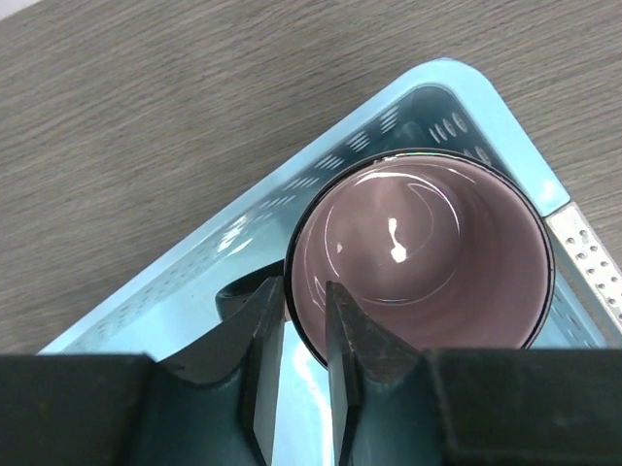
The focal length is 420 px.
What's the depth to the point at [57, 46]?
23.7 centimeters

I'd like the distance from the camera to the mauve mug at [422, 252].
16.0 centimeters

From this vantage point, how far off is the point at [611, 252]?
21.2 centimeters

